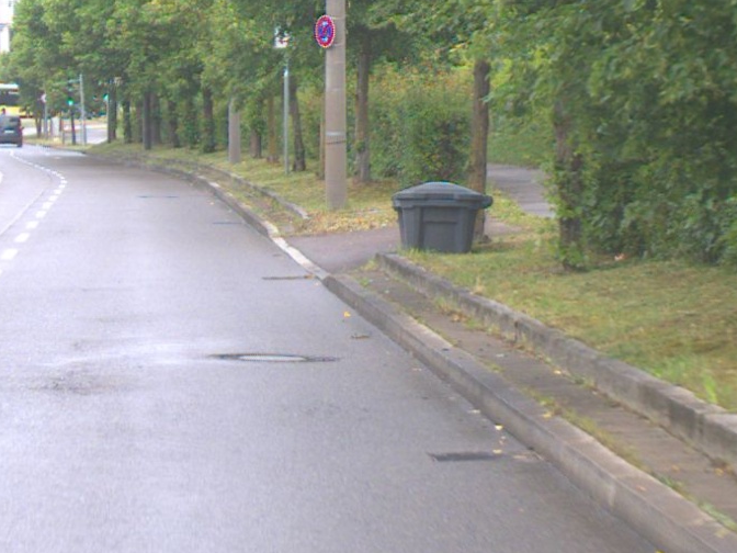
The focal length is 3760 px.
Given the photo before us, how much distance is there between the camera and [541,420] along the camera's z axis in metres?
19.1

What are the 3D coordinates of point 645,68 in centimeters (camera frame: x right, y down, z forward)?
(134, -100, 1824)

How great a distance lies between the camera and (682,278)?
26.7 m

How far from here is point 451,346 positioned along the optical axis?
80.6ft

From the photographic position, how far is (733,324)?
70.0ft

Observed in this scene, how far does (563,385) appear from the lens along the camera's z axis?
65.9ft

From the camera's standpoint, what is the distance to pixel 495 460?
17509 millimetres

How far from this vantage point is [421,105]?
5385 cm

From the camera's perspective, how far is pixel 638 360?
1960 cm

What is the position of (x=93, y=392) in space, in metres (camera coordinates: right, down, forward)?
(-1.56, 0.65, 21.36)

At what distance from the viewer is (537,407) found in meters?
19.3

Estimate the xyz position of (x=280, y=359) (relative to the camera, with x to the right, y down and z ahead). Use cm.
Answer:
(-58, 53, 2454)
